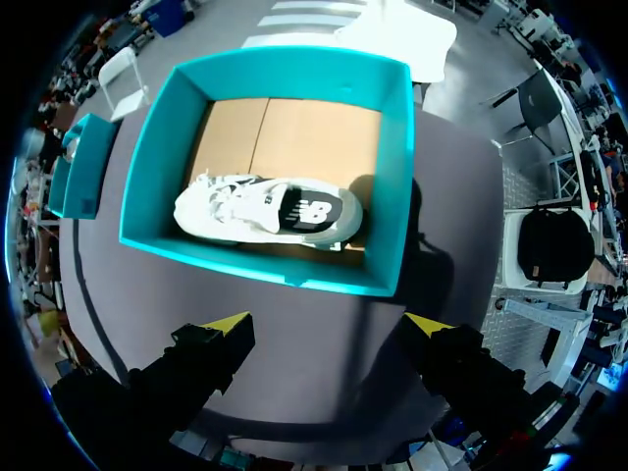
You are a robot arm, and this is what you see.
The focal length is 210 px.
With the white trainer near x=265, y=210 set to zero depth, the spot at x=459, y=213 sits at 122 millimeters.
The spot at x=288, y=138 lies at roughly 317 millimeters from the camera.
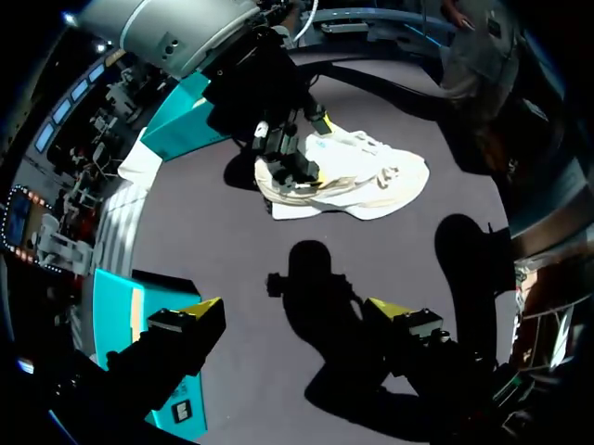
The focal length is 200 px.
The shoe near x=371, y=177 lies at roughly 254 millimeters from the camera.
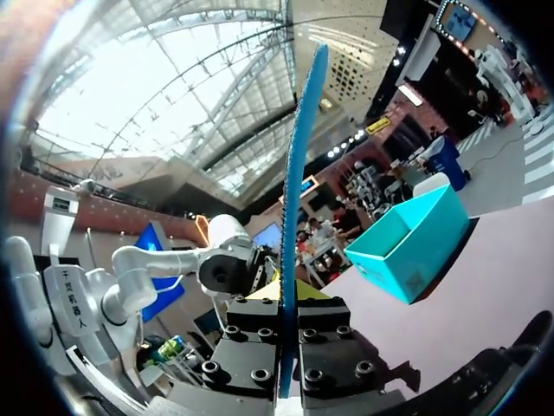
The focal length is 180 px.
The spot at x=234, y=133 lies at roughly 5229 millimeters from the camera.
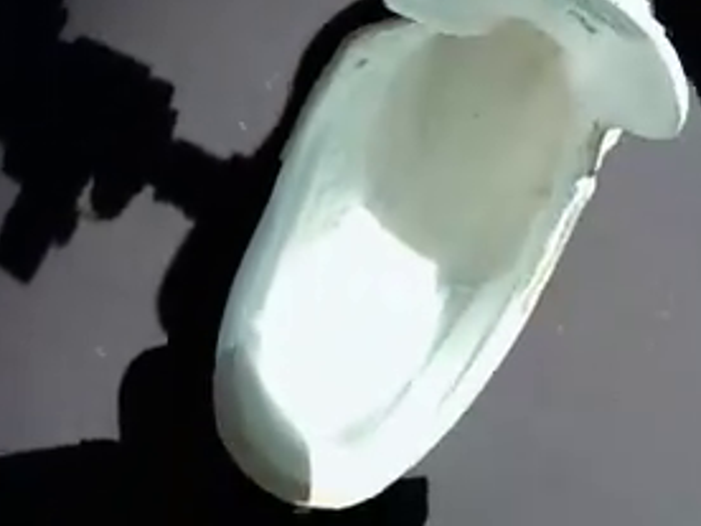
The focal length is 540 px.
The spot at x=626, y=95 lies at roughly 110 millimeters from the camera.
